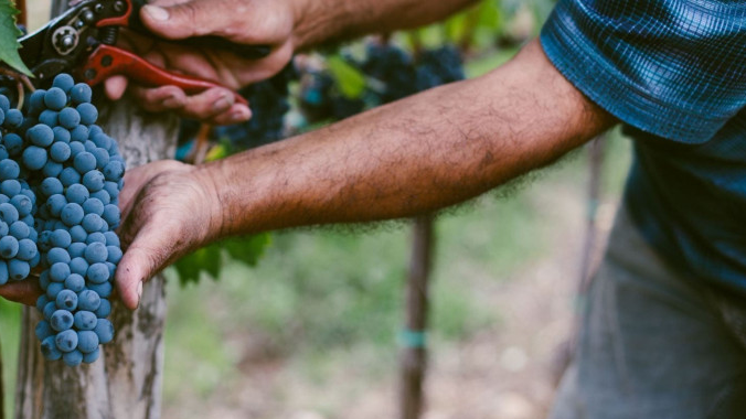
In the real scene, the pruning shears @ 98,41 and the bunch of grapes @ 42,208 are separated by 7 inches, point to point.
